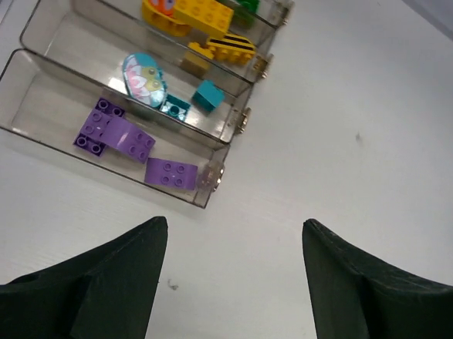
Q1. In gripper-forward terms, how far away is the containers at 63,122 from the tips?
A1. 19.6 cm

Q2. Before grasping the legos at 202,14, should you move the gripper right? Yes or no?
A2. no

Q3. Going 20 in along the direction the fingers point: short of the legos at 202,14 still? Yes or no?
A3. no

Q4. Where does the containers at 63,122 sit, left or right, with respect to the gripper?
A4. left

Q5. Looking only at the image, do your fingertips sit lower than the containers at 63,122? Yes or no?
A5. yes

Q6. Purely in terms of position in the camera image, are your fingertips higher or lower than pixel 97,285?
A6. higher

